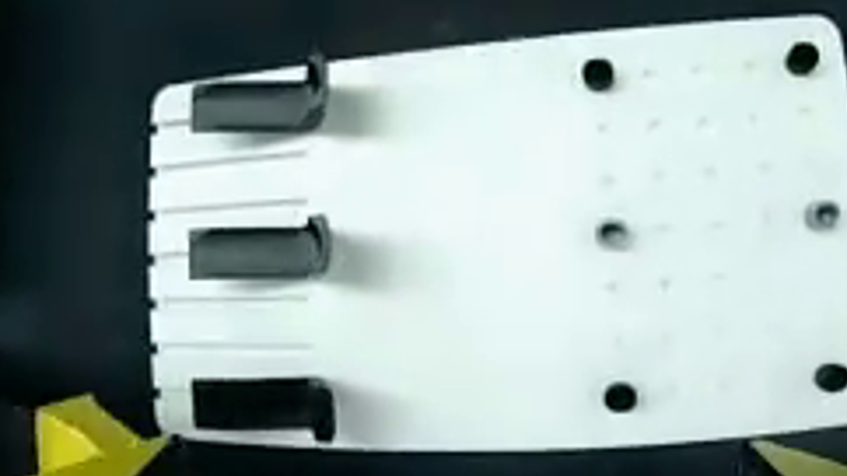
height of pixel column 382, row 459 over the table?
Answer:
Roughly 0.000 metres
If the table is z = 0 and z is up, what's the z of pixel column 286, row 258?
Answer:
Roughly 0.031 metres
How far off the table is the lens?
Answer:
Roughly 0.284 metres
